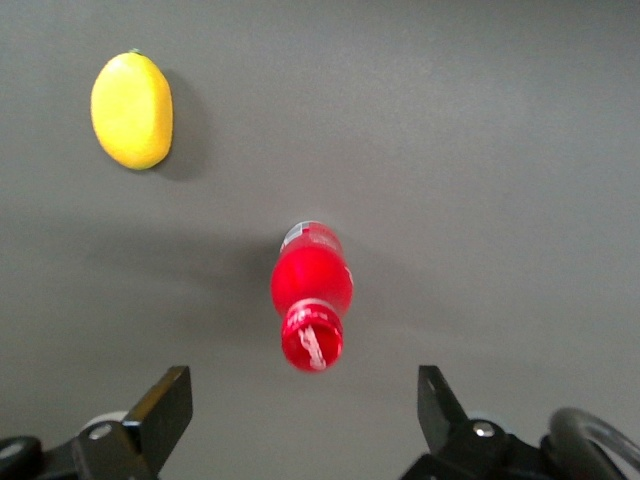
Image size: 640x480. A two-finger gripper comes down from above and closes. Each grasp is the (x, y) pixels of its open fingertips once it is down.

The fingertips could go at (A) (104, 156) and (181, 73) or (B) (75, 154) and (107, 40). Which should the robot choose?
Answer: A

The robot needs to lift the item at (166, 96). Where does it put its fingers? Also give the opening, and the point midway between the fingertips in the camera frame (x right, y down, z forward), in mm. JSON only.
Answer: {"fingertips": [[137, 173], [146, 54]], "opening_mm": 90, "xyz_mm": [-142, -97, 297]}

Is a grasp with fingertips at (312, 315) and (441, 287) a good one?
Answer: No

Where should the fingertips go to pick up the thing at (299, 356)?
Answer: [[259, 308], [359, 299]]

